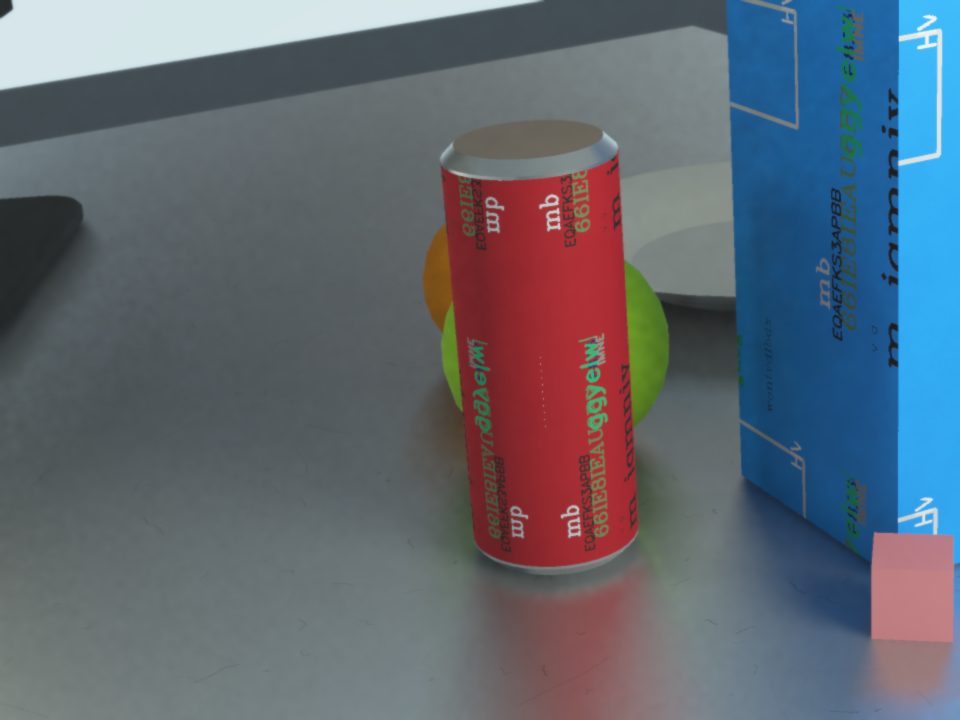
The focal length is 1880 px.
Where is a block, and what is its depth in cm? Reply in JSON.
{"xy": [912, 587], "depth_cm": 52.7}
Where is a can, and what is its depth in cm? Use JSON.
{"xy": [542, 342], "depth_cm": 55.4}
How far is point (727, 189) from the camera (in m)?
0.917
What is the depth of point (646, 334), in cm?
64.2
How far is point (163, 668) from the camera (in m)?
0.552
